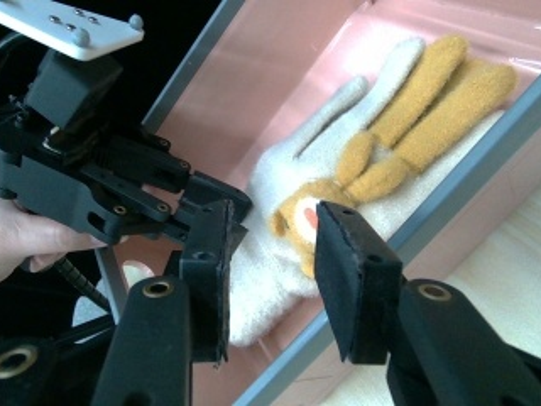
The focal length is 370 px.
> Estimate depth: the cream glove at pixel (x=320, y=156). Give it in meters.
0.205 meters
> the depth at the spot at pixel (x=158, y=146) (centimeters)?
22.5 centimeters
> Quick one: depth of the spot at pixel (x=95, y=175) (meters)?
0.172 meters
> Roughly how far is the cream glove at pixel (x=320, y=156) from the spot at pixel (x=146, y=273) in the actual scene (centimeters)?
14.7 centimeters
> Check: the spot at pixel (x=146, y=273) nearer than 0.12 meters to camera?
no
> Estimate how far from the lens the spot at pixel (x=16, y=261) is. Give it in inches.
7.6 inches
